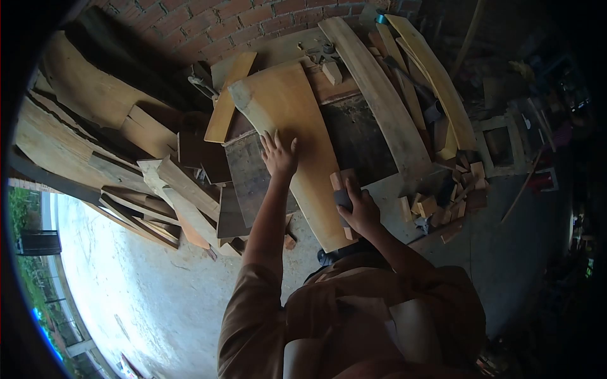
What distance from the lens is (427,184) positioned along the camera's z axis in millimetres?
1213

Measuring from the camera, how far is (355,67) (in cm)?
51.4

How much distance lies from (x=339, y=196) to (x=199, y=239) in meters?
1.16

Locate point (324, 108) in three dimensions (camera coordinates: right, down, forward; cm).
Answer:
(5.9, -25.7, 56.9)

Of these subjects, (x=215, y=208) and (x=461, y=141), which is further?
(x=215, y=208)

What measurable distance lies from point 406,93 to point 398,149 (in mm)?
201

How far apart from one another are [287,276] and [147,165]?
114.1cm

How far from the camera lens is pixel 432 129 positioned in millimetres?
541

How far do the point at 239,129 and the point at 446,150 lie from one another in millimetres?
642

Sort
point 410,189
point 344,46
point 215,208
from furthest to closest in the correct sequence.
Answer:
point 410,189
point 215,208
point 344,46

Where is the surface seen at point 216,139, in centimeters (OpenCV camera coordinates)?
(-28.9, -16.5, 56.6)

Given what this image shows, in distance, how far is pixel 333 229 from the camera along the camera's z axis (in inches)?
20.68

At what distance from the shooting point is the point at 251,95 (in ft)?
1.80

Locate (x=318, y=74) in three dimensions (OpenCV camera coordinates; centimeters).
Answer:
(4.5, -38.9, 57.0)

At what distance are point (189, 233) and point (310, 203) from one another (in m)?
1.09

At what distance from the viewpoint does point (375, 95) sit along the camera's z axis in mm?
502

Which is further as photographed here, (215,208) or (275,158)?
(215,208)

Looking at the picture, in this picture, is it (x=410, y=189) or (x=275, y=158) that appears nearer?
(x=275, y=158)

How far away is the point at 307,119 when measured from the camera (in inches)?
21.34

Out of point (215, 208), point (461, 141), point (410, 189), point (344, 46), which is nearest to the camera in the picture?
point (461, 141)

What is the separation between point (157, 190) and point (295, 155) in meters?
0.94

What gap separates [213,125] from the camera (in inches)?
22.27

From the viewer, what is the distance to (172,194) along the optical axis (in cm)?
84.9
